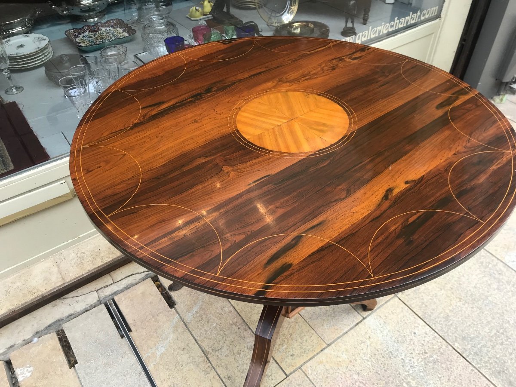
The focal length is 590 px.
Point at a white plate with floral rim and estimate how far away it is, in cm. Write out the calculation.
Position in the image: (25, 44)
Opposite edges: (5, 47), (48, 39)
Apparent size = √((48 - 5)² + (47 - 39)²) = 44 px
True size ≈ 17.8 cm
Depth = focal length · true size / apparent size = 590 · 17.8 / 44 = 238.7 cm
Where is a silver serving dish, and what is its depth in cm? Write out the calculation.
Position in the image: (303, 29)
Opposite edges: (275, 29), (329, 29)
Apparent size = 329 - 275 = 54 px
True size ≈ 27.0 cm
Depth = focal length · true size / apparent size = 590 · 27.0 / 54 = 295.0 cm
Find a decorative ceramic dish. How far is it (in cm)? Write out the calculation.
Position in the image: (101, 34)
Opposite edges: (70, 38), (136, 30)
Apparent size = √((136 - 70)² + (38 - 30)²) = 66 px
True size ≈ 28.4 cm
Depth = focal length · true size / apparent size = 590 · 28.4 / 66 = 253.9 cm
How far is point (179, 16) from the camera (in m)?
2.716
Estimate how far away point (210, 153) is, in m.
1.794
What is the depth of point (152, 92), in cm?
198.3
